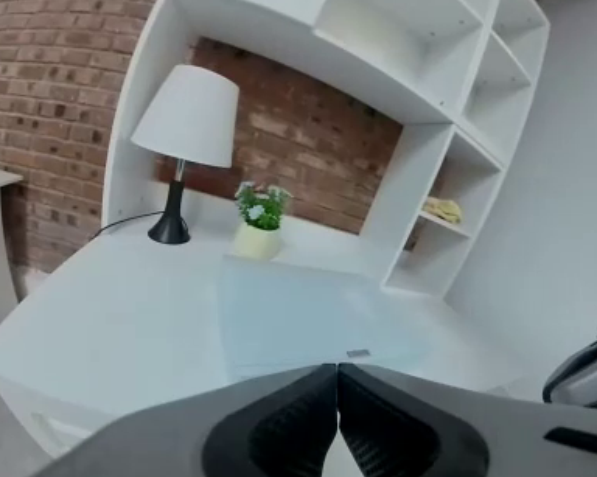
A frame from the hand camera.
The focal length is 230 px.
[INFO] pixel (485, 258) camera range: 34 in
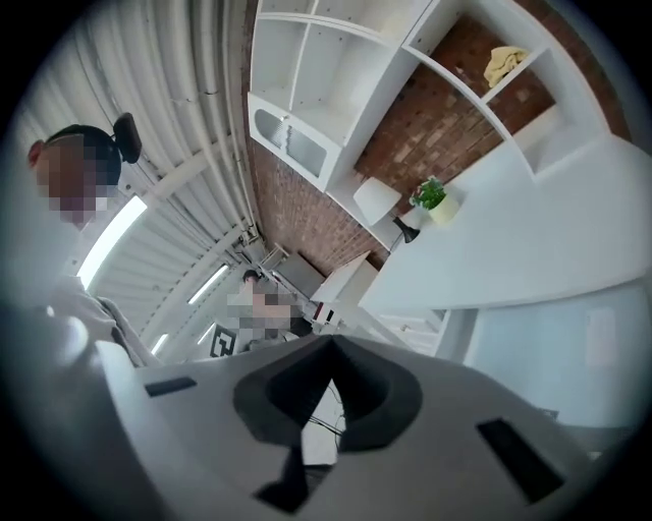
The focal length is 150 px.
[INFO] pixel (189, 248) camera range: 80 in
